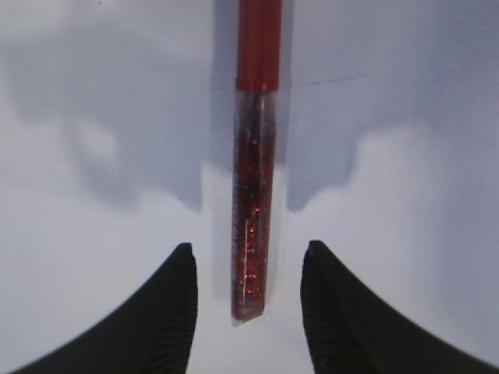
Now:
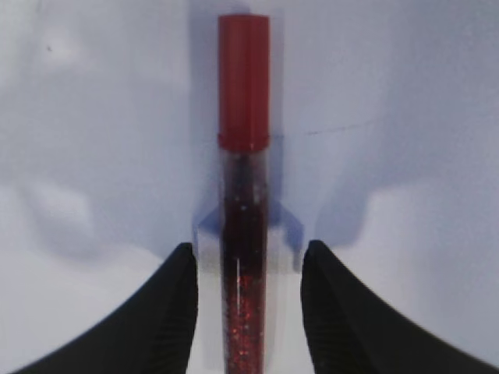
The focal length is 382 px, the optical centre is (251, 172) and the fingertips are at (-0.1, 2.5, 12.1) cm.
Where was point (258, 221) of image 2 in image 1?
[266, 155]
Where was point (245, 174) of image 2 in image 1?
[257, 112]
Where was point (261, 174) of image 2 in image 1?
[271, 114]
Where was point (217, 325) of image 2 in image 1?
[227, 245]
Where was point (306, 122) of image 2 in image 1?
[311, 72]
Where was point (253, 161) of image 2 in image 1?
[264, 101]
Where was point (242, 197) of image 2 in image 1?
[254, 132]
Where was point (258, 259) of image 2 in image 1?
[264, 188]
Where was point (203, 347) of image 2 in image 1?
[211, 274]
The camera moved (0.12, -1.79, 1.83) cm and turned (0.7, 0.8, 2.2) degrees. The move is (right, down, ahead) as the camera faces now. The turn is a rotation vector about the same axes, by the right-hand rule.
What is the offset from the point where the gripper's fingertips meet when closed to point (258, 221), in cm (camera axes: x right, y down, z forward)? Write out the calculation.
Same point in image 1: (266, 155)
Lens distortion: small
Without the rotation = (266, 155) rotated by (-0.7, -0.8, -2.2) degrees = (260, 159)
Disparity in y = 159 - 221 = -62 px
Pixels from centre = 159 - 172 = -13 px
Depth = (focal length × move down - pixels from centre × move ahead) / disparity = (382 × (-1.79) - (-13) × 1.83) / (-62) = (-683.78 - (-23.79)) / (-62) = -659.99 / (-62) = 10.6 cm
Right of the camera = (x - centre x) × depth / focal length = (258 - 251) × 10.6 / 382 = 0.2 cm
Down from the camera = (y - centre y) × depth / focal length = (221 - 172) × 10.6 / 382 = 1.4 cm
Offset = (right, down, depth) - fingertips = (0.2, 1.4, 10.6) - (-0.1, 2.5, 12.1) = (0.3, -1.1, -1.5) cm
Between the fingers? maybe
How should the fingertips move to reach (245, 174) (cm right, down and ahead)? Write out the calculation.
Same point in image 1: (257, 112)
Lens distortion: small
Without the rotation = (257, 112) rotated by (-0.7, -0.8, -2.2) degrees = (249, 117)
Disparity in y = 117 - 174 = -57 px
Pixels from centre = 117 - 172 = -55 px
Depth = (focal length × move down - pixels from centre × move ahead) / disparity = (382 × (-1.79) - (-55) × 1.83) / (-57) = (-683.78 - (-100.65)) / (-57) = -583.13 / (-57) = 10.2 cm
Right of the camera = (x - centre x) × depth / focal length = (245 - 251) × 10.2 / 382 = -0.2 cm
Down from the camera = (y - centre y) × depth / focal length = (174 - 172) × 10.2 / 382 = 0.1 cm
Offset = (right, down, depth) - fingertips = (-0.2, 0.1, 10.2) - (-0.1, 2.5, 12.1) = (-0.1, -2.4, -1.9) cm
Between the fingers? no
